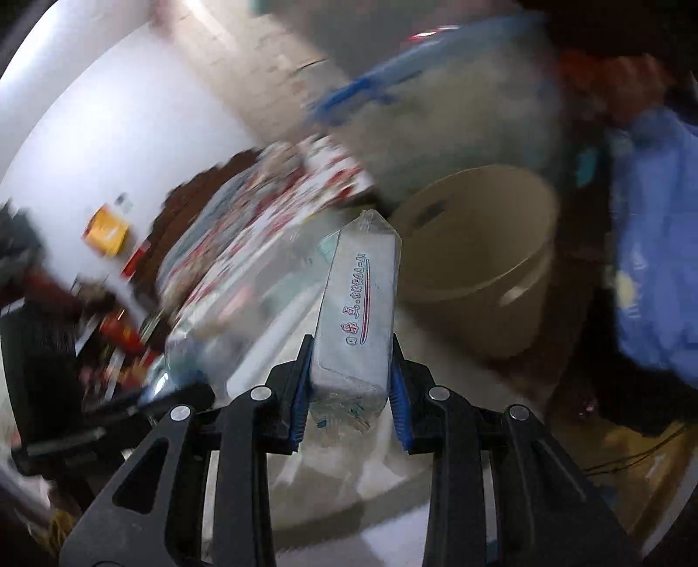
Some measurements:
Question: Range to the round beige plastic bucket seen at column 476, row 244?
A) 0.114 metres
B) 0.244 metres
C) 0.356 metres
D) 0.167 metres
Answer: C

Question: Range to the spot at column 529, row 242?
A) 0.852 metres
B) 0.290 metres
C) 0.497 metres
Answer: B

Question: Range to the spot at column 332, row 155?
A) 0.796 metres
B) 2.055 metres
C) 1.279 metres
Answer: C

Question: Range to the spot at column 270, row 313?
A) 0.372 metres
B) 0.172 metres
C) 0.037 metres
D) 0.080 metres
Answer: A

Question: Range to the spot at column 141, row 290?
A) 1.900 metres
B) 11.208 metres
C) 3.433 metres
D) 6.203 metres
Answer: A

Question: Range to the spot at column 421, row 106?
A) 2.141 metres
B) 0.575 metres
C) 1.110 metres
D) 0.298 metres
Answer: D

